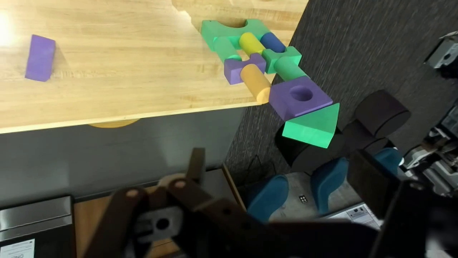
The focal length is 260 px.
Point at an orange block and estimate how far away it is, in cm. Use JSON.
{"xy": [255, 80], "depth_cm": 47.0}
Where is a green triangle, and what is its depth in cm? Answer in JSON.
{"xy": [310, 128], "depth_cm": 38.7}
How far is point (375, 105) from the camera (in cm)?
321.6
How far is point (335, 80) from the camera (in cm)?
272.9
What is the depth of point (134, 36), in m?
0.577
